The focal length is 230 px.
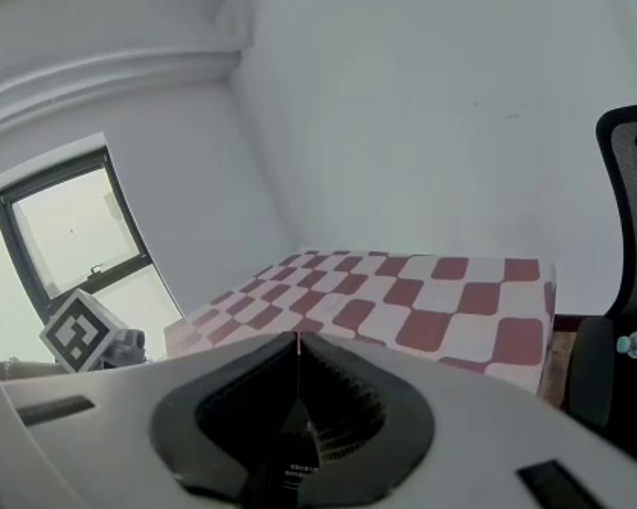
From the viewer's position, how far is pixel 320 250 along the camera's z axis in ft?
2.681

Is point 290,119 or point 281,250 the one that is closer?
point 290,119

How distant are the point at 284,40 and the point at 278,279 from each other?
4.327 ft

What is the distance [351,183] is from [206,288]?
1263mm

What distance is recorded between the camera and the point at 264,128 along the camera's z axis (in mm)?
1486

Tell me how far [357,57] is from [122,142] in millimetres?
1548

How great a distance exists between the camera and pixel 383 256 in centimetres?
61.8

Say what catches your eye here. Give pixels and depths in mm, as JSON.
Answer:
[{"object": "checked table", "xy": [418, 299], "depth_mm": 419}]

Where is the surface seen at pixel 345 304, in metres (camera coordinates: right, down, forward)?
(0.057, 0.105, 0.492)

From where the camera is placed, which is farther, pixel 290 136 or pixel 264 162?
pixel 264 162

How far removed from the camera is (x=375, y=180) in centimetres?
114.1

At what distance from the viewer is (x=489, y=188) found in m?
0.793

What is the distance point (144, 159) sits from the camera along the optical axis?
1.222 metres

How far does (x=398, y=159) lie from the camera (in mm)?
997

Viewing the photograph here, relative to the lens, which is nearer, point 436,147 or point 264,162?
point 436,147

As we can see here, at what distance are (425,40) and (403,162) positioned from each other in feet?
1.737

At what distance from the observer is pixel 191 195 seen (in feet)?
4.815

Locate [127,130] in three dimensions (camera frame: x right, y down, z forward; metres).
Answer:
(-1.294, -0.803, 1.108)
